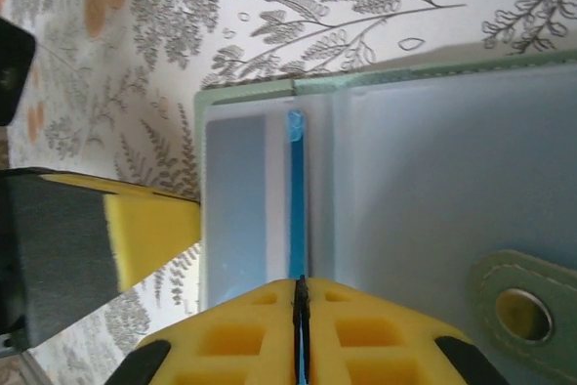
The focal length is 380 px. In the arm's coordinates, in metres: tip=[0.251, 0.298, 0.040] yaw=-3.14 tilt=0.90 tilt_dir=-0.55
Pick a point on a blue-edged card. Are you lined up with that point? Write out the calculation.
Blue-edged card: at (295, 199)
Where the gripper would land if it went straight down: (354, 274)
Error right in the picture ~ -0.019 m
Error up in the picture ~ 0.020 m
Picture right, in the arm's axes = (cos(yaw), sin(yaw)) = (cos(-3.14), sin(-3.14)) = (-1.000, -0.002)
Picture up, in the arm's axes = (-sin(yaw), cos(yaw)) = (0.002, -1.000)
Move = error right * picture right + error up * picture up = -0.019 * (-1.000, -0.002) + 0.020 * (0.002, -1.000) = (0.019, -0.020) m
Goal = tip + move = (0.251, 0.298) + (0.019, -0.020) = (0.270, 0.278) m
Distance to move = sqrt(0.019**2 + (-0.020)**2) = 0.028 m
Lined up (within 0.02 m)? 0.028 >= 0.02, so no
